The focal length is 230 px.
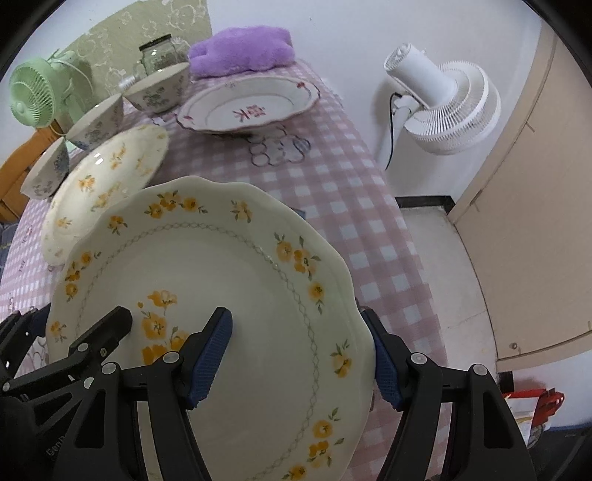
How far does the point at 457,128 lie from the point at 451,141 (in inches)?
1.51

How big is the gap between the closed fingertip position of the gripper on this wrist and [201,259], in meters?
0.067

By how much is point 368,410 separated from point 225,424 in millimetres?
78

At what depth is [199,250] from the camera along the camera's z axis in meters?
0.135

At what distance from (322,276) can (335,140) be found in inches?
7.12

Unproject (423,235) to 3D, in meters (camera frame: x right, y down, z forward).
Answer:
(0.652, -0.090, 1.014)

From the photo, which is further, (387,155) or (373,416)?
(387,155)

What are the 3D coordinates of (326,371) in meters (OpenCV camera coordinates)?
(0.015, 0.056, 0.097)

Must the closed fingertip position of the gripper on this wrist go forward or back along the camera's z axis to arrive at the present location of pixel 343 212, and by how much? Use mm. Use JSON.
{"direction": "forward", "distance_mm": 48}

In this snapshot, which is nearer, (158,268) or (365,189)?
(158,268)

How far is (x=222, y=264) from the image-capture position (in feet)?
0.434

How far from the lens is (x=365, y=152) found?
0.701 ft

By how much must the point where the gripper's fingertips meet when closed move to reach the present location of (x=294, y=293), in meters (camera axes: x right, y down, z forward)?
(-0.001, -0.016, -0.011)

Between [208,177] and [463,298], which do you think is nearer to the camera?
[208,177]

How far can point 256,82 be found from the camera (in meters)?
0.266

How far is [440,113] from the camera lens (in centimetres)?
35.1

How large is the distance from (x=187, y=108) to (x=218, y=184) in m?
0.199

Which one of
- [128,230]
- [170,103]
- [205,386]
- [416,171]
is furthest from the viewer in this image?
[416,171]

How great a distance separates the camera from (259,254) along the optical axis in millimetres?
129

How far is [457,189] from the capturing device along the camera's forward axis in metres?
0.939

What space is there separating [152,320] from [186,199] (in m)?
0.081

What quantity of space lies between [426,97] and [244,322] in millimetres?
549

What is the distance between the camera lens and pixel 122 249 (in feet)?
0.422

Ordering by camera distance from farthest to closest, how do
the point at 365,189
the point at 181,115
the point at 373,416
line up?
the point at 181,115 > the point at 365,189 > the point at 373,416

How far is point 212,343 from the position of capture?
0.088 metres

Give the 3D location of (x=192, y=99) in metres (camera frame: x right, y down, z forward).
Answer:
(-0.138, -0.211, 0.237)

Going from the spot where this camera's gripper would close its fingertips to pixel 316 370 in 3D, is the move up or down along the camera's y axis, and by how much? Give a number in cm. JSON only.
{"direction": "down", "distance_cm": 2.0}
